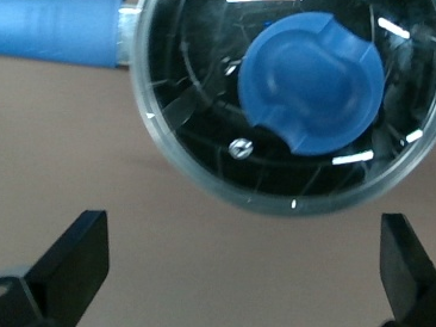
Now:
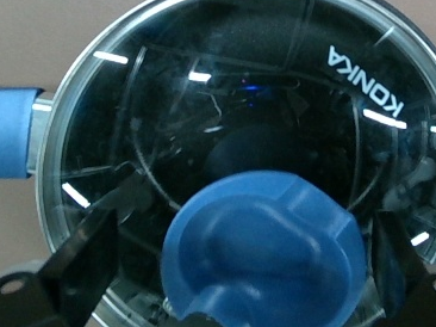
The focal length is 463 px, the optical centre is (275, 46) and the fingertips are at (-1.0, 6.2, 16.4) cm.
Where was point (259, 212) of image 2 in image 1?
[306, 47]
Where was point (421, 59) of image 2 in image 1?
out of view
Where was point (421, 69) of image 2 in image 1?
out of view
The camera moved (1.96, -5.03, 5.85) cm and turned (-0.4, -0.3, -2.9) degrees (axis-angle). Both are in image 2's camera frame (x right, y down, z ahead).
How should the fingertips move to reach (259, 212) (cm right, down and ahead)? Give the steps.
Same point in image 1: (306, 47)
Lens distortion: small
With the camera's turn undone = (306, 47) rotated by (0.4, 0.3, 2.9) degrees = (308, 45)
Disparity in y = 45 - 212 = -167 px
Pixels from centre = 45 - 46 = -1 px
Depth = (focal length * move down - pixels from centre * move ahead) / disparity = (463 * (-5.03) - (-1) * 5.85) / (-167) = (-2328.89 - (-5.85)) / (-167) = -2323.04 / (-167) = 13.9 cm
Right of the camera = (x - centre x) * depth / focal length = (259 - 275) * 13.9 / 463 = -0.5 cm
Down from the camera = (y - centre y) * depth / focal length = (212 - 46) * 13.9 / 463 = 5.0 cm
From the fingertips = (right, down, depth) - fingertips = (-0.5, 5.0, 13.9) - (-1.0, 6.2, 16.4) = (0.5, -1.2, -2.5) cm
Is that point where the fingertips would close? maybe
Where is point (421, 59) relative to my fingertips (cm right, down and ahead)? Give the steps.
Same point in image 1: out of view, so can't triangulate
Depth: about 17.2 cm
Right of the camera = (x - centre x) * depth / focal length = (421 - 275) * 17.2 / 463 = 5.4 cm
Down from the camera = (y - centre y) * depth / focal length = (59 - 46) * 17.2 / 463 = 0.5 cm
From the fingertips = (right, down, depth) - fingertips = (5.4, 0.5, 17.2) - (-1.0, 6.2, 16.4) = (6.4, -5.7, 0.8) cm
Is that point where the fingertips would close? no
